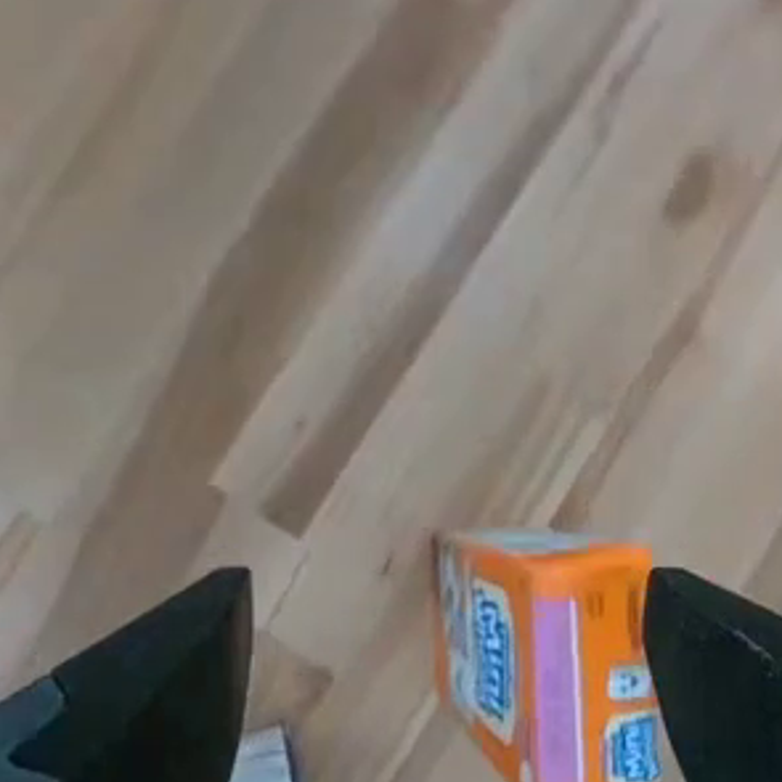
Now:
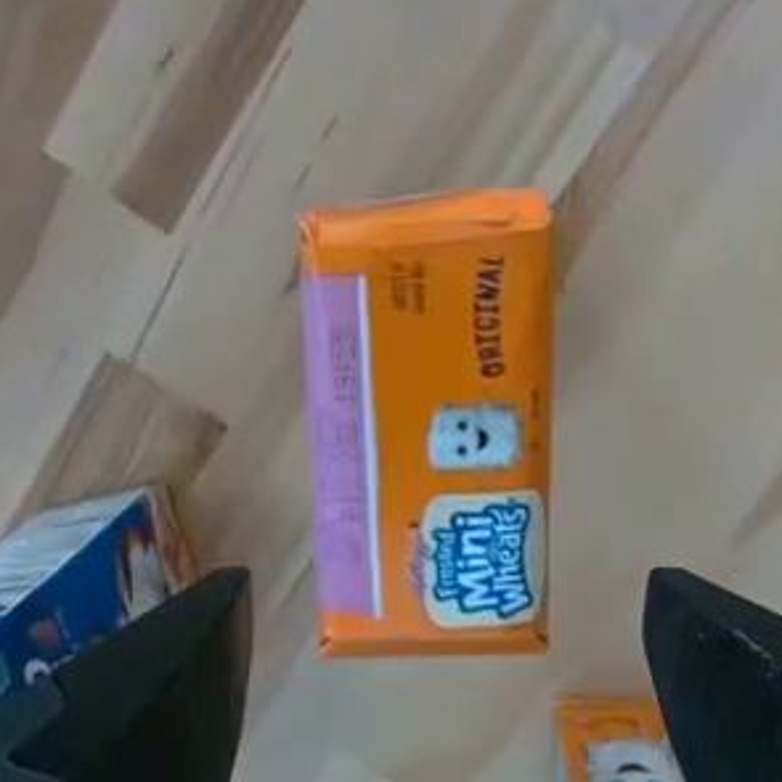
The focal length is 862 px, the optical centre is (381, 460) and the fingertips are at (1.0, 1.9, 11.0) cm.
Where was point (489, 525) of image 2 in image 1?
[638, 730]
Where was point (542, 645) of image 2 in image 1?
out of view
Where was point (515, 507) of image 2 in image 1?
[651, 719]
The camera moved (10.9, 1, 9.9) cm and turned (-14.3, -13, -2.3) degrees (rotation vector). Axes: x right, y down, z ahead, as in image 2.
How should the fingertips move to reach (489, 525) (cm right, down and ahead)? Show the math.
Match in image 1: (638, 730)
Lens distortion: small
Corrected for the turn = (638, 730) rotated by (14.3, 13, 2.3) degrees = (844, 535)
Shift in x = 844 - 489 = 355 px
Pixels from centre = 844 - 381 = 463 px
Depth = (focal length × move right - pixels from centre × move ahead) / shift = (862 × 10.9 - 463 × 9.9) / 355 = (9395.8 - 4583.7) / 355 = 4812.1 / 355 = 13.6 cm
Right of the camera = (x - centre x) × depth / focal length = (489 - 381) × 13.6 / 862 = 1.7 cm
Down from the camera = (y - centre y) × depth / focal length = (525 - 460) × 13.6 / 862 = 1.0 cm
Offset = (right, down, depth) - fingertips = (1.7, 1.0, 13.6) - (1.0, 1.9, 11.0) = (0.7, -0.9, 2.6) cm
Would closing now pinch that exact spot? no
